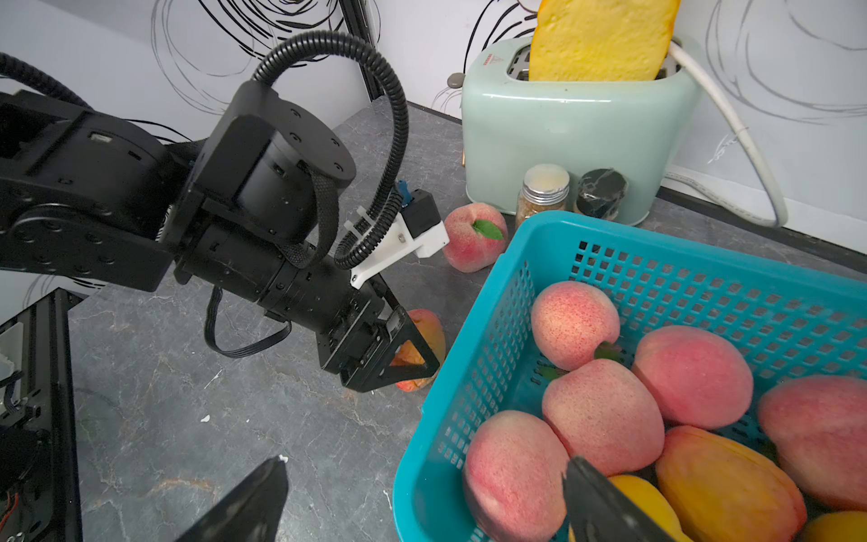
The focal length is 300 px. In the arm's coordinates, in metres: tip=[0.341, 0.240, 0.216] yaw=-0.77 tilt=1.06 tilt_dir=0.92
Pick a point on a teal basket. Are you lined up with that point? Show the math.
Teal basket: pixel (473, 324)
Where the gripper would land if lowered vertically: (467, 465)
Offset right in the picture ≈ 0.014 m
Offset up in the picture ≈ 0.086 m
Picture right, in the arm's axes = (cos(yaw), sin(yaw)) = (cos(-0.77), sin(-0.77)) = (0.718, -0.696)
Picture up, in the arm's axes = (-sin(yaw), cos(yaw)) = (0.696, 0.718)
Move = offset right × picture right + offset up × picture up = 0.014 × (0.718, -0.696) + 0.086 × (0.696, 0.718) = (0.070, 0.052) m
Goal = tip + move = (0.341, 0.240) + (0.070, 0.052) = (0.411, 0.292) m
Distance to move = √(0.070² + 0.052²) = 0.087 m
Lined up (within 0.02 m)? 0.087 ≥ 0.02, so no
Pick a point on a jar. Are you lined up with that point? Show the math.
Jar: pixel (542, 192)
Where the gripper would land if lowered vertically: (467, 465)
Offset right in the picture ≈ 0.087 m
Offset up in the picture ≈ 0.203 m
Picture right, in the arm's axes = (cos(yaw), sin(yaw)) = (cos(-0.77), sin(-0.77)) = (0.718, -0.696)
Picture up, in the arm's axes = (-sin(yaw), cos(yaw)) = (0.696, 0.718)
Move = offset right × picture right + offset up × picture up = 0.087 × (0.718, -0.696) + 0.203 × (0.696, 0.718) = (0.204, 0.085) m
Goal = tip + move = (0.341, 0.240) + (0.204, 0.085) = (0.545, 0.325) m
Distance to move = √(0.204² + 0.085²) = 0.221 m
Lined up (within 0.02 m)? 0.221 ≥ 0.02, so no
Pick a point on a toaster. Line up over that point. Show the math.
Toaster: pixel (572, 141)
Where the gripper would land if lowered vertically: (467, 465)
Offset right in the picture ≈ 0.126 m
Offset up in the picture ≈ 0.258 m
Picture right, in the arm's axes = (cos(yaw), sin(yaw)) = (cos(-0.77), sin(-0.77)) = (0.718, -0.696)
Picture up, in the arm's axes = (-sin(yaw), cos(yaw)) = (0.696, 0.718)
Move = offset right × picture right + offset up × picture up = 0.126 × (0.718, -0.696) + 0.258 × (0.696, 0.718) = (0.270, 0.098) m
Goal = tip + move = (0.341, 0.240) + (0.270, 0.098) = (0.611, 0.338) m
Distance to move = √(0.270² + 0.098²) = 0.287 m
Lined up before moving (within 0.02 m)? 0.287 ≥ 0.02, so no
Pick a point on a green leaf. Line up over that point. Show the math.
Green leaf: pixel (489, 230)
Where the gripper would land if lowered vertically: (467, 465)
Offset right in the picture ≈ 0.038 m
Offset up in the picture ≈ 0.207 m
Picture right, in the arm's axes = (cos(yaw), sin(yaw)) = (cos(-0.77), sin(-0.77)) = (0.718, -0.696)
Picture up, in the arm's axes = (-sin(yaw), cos(yaw)) = (0.696, 0.718)
Move = offset right × picture right + offset up × picture up = 0.038 × (0.718, -0.696) + 0.207 × (0.696, 0.718) = (0.171, 0.122) m
Goal = tip + move = (0.341, 0.240) + (0.171, 0.122) = (0.512, 0.362) m
Distance to move = √(0.171² + 0.122²) = 0.210 m
Lined up before moving (within 0.02 m)? 0.210 ≥ 0.02, so no
